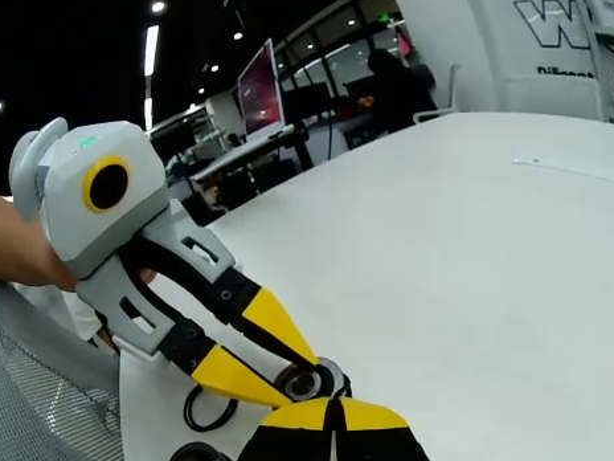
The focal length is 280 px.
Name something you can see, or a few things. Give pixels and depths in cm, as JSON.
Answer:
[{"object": "wheel", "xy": [302, 382], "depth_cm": 12.6}]

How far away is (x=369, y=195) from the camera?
0.380 m

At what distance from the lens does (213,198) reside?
11.168 ft

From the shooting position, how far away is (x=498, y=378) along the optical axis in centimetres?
10.3

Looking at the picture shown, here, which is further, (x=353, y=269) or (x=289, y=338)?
(x=353, y=269)

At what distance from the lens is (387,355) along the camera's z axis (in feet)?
0.480

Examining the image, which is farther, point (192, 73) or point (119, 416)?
point (192, 73)

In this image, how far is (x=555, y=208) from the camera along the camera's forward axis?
201 mm

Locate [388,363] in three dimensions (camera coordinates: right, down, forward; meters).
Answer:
(0.045, 0.075, 0.141)

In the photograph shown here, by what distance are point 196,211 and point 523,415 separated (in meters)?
3.591

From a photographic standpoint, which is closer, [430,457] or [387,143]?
[430,457]

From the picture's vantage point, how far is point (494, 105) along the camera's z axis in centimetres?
156.4

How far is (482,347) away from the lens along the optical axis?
4.85 inches

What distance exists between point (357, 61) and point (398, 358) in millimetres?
3809

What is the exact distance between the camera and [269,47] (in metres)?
0.563

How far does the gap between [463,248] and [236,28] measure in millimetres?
4031

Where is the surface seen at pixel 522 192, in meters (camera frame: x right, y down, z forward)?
(0.242, -0.050, 0.250)

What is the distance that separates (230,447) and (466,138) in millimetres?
653
